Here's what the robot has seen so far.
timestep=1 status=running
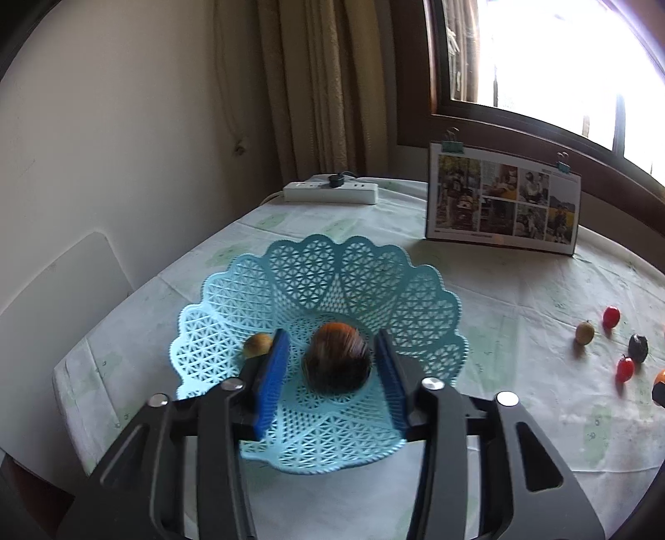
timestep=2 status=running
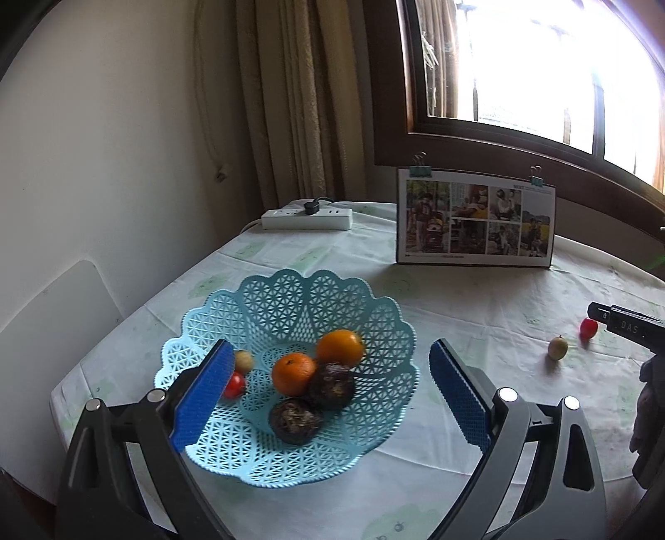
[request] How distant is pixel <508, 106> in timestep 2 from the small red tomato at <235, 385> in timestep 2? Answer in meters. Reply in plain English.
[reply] The straight-line distance between the small red tomato at <235, 385> in timestep 2 and pixel <508, 106> in timestep 2 is 1.263 meters.
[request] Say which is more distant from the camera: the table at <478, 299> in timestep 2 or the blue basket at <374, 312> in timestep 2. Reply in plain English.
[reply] Out of the table at <478, 299> in timestep 2 and the blue basket at <374, 312> in timestep 2, the one further from the camera is the table.
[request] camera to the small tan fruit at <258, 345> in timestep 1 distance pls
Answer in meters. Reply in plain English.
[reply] Relative to the camera, the small tan fruit at <258, 345> in timestep 1 sits at a depth of 0.195 meters.
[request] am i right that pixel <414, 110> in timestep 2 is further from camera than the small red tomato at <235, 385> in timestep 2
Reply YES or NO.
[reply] YES.
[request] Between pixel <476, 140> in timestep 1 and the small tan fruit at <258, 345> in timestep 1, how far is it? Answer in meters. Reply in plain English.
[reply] The straight-line distance between the small tan fruit at <258, 345> in timestep 1 and pixel <476, 140> in timestep 1 is 0.790 meters.
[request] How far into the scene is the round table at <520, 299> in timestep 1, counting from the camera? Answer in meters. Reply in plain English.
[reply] The round table at <520, 299> in timestep 1 appears at a camera distance of 0.238 meters.
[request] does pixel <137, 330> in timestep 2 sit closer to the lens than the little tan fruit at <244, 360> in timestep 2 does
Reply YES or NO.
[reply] NO.
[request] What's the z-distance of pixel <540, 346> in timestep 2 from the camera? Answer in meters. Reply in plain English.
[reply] The estimated depth of pixel <540, 346> in timestep 2 from the camera is 0.210 meters.
